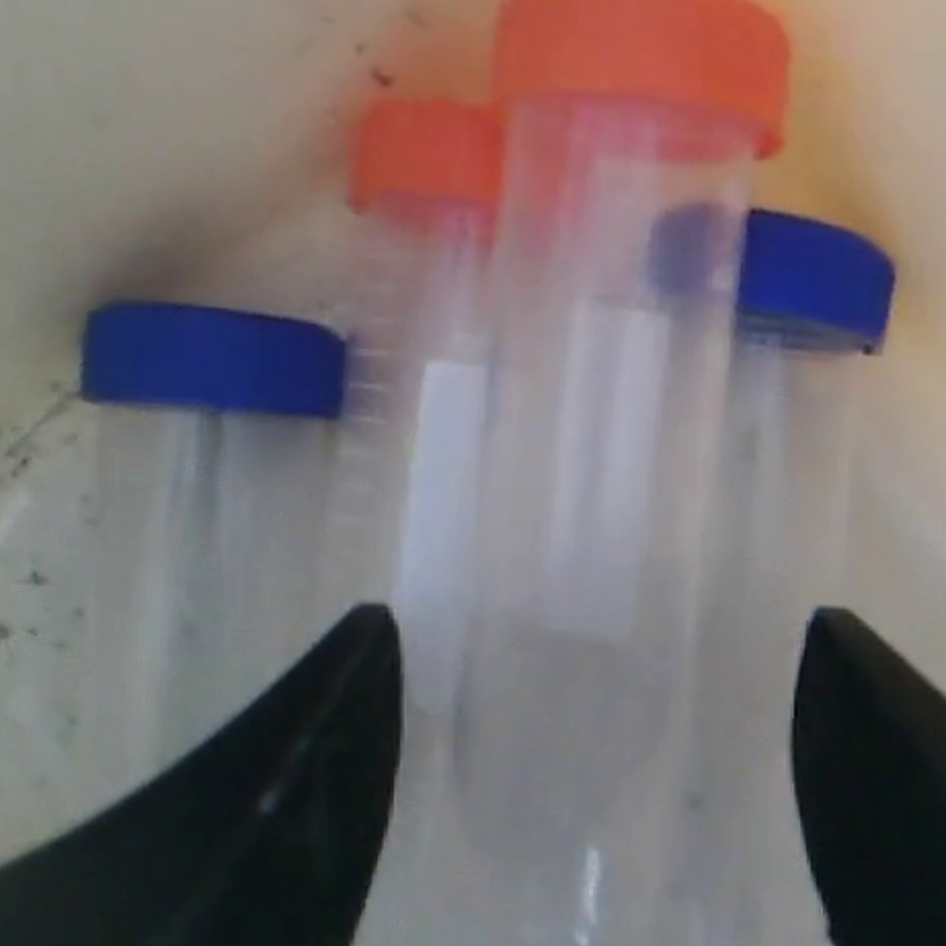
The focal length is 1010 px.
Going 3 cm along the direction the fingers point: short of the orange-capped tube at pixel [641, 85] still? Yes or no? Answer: No
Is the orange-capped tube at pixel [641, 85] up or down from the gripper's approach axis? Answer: Up
